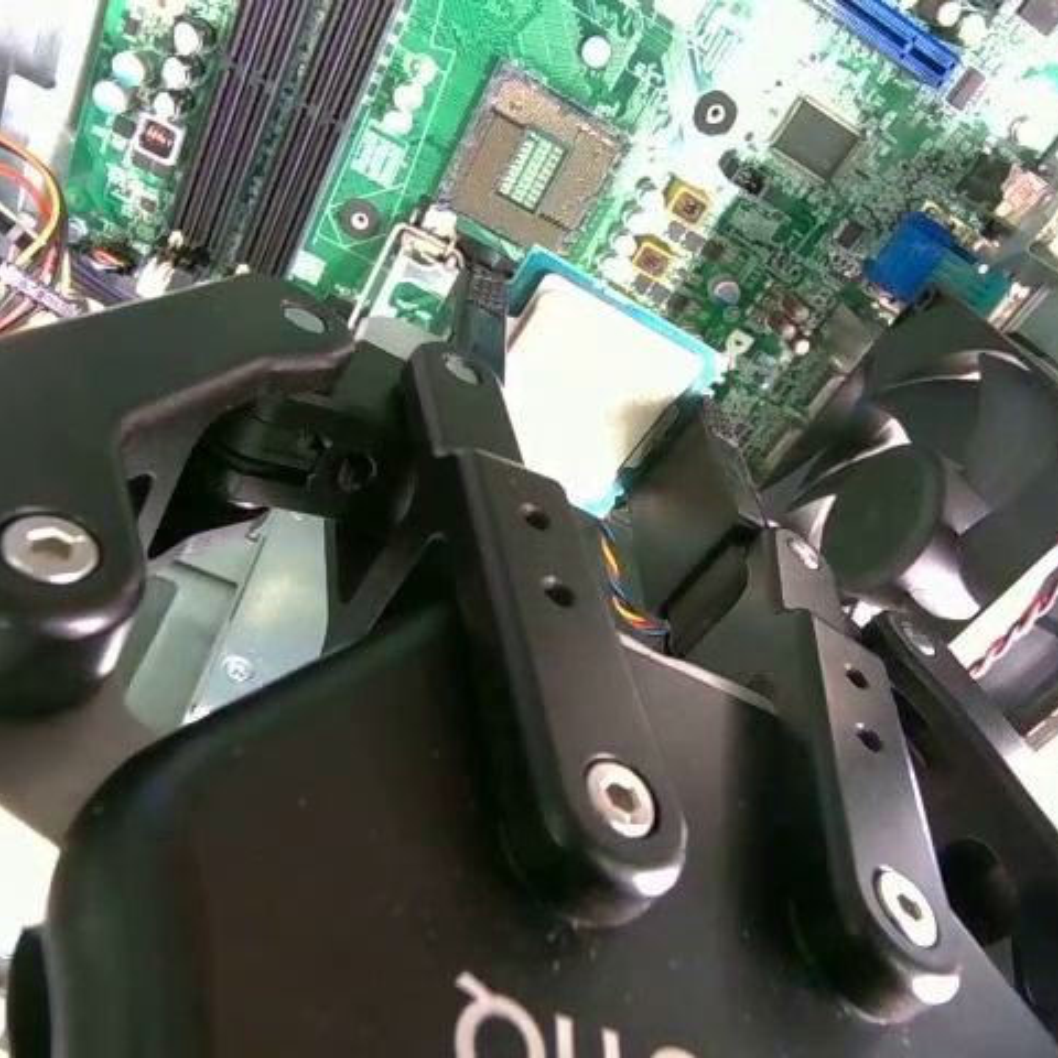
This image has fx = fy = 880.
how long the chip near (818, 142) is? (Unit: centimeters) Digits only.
2
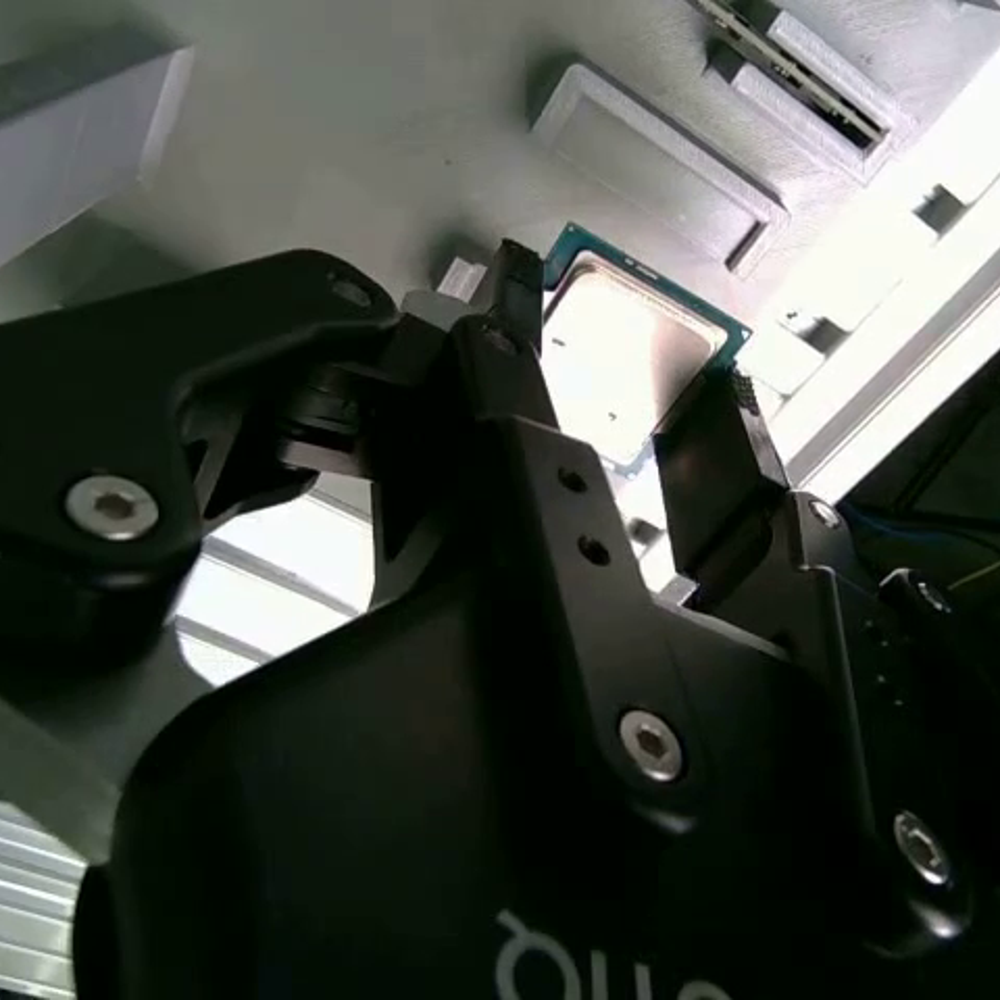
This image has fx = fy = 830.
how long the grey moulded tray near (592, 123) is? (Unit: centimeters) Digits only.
6
